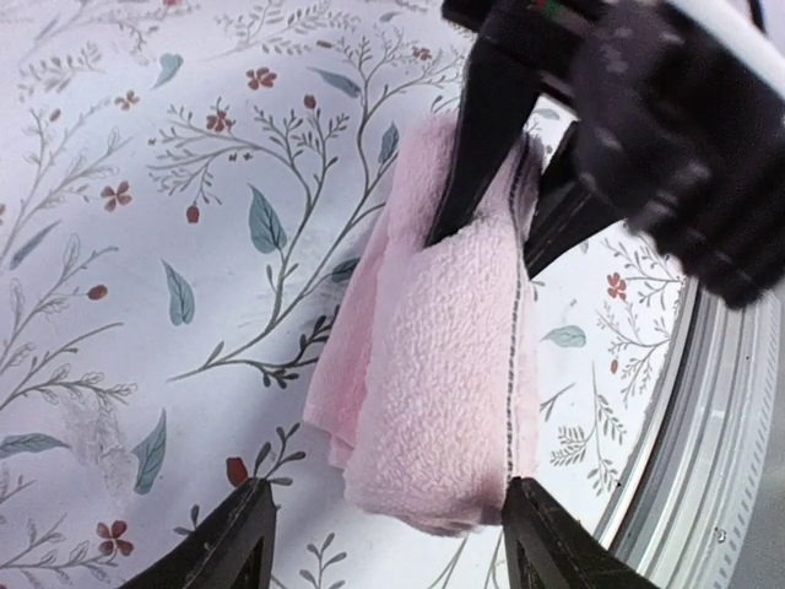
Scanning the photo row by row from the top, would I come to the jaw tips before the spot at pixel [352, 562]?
yes
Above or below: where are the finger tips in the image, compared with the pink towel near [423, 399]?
below
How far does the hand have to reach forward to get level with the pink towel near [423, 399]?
0.7 inches
